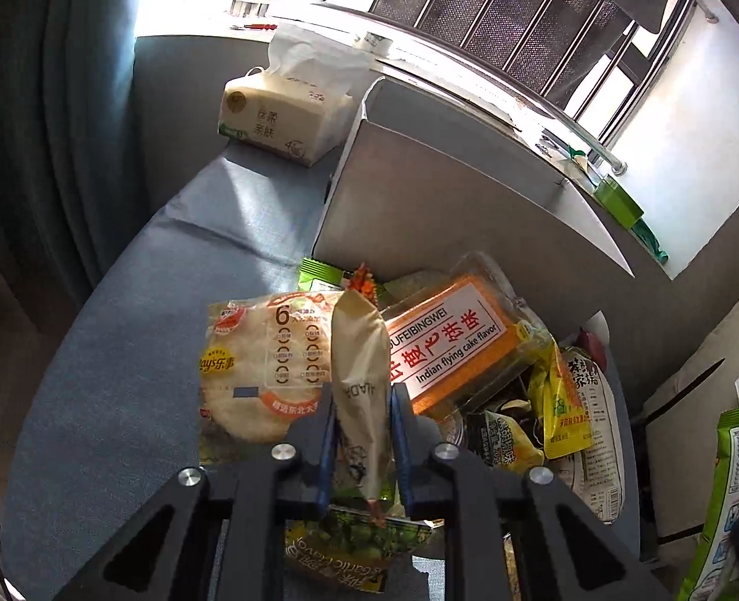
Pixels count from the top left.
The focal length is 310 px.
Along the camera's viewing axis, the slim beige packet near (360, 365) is ten centimetres out.
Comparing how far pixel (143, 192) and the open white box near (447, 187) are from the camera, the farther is pixel (143, 192).
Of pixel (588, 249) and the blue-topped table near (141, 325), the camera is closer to the blue-topped table near (141, 325).
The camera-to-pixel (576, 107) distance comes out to sixty-two centimetres.
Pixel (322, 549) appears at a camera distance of ten centimetres.
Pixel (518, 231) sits twenty centimetres from the camera.
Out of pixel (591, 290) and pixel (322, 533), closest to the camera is pixel (322, 533).
